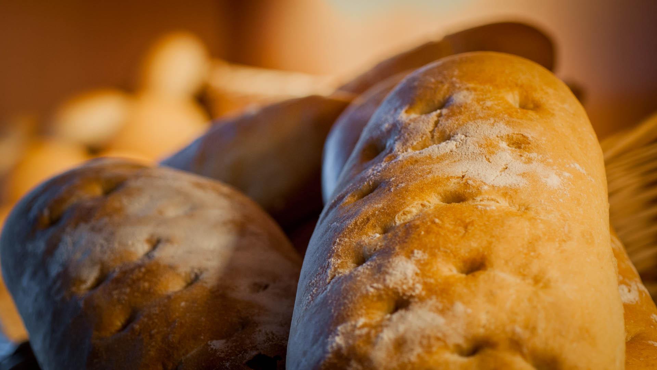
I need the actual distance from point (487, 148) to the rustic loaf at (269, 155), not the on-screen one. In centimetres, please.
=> 16.6cm
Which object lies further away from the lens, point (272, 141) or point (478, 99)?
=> point (272, 141)
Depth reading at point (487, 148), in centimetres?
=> 23.5cm
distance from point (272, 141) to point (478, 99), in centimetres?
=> 15.3cm
